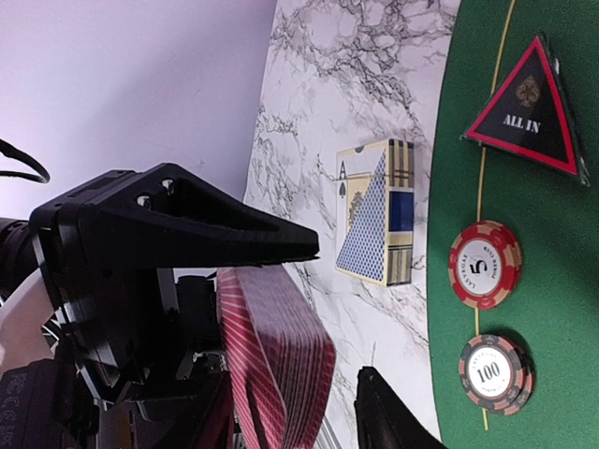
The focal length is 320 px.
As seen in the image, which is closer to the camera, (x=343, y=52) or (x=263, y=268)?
(x=263, y=268)

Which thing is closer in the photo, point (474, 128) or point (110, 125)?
point (474, 128)

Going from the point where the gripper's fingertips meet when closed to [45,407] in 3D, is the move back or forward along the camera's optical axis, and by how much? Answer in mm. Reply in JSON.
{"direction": "back", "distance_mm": 37}

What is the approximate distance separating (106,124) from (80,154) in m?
0.08

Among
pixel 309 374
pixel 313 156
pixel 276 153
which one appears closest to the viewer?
pixel 309 374

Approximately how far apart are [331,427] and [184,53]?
56.3cm

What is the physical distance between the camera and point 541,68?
0.310 ft

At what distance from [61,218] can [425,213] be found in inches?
7.21

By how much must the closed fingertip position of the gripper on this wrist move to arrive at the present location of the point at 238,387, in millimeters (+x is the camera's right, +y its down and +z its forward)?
(-20, 6, 8)

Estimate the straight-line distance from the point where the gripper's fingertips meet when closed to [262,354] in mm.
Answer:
27

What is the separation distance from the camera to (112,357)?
10.5cm

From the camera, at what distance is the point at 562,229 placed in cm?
10.1

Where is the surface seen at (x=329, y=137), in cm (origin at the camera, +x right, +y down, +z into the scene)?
(3.5, -7.8, 29.3)

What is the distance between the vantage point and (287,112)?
393mm

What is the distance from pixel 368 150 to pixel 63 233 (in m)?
0.18

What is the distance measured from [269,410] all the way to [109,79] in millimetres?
551

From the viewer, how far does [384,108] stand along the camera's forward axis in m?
0.22

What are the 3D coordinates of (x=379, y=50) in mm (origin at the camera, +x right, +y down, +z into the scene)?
(67, -130, 216)

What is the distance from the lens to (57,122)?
17.41 inches

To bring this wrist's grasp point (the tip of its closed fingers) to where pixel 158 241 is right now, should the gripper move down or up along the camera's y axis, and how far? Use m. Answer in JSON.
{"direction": "up", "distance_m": 0.046}

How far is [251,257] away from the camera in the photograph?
0.10 meters

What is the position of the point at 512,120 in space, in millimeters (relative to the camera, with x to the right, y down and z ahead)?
(96, -44, 113)

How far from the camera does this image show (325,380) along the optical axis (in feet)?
0.26

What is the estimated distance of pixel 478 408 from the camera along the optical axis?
13.2 centimetres

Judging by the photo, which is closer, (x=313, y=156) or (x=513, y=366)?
(x=513, y=366)

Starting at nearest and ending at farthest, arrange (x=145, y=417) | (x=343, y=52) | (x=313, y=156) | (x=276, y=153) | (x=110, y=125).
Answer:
(x=145, y=417), (x=343, y=52), (x=313, y=156), (x=276, y=153), (x=110, y=125)

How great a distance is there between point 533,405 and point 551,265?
66 mm
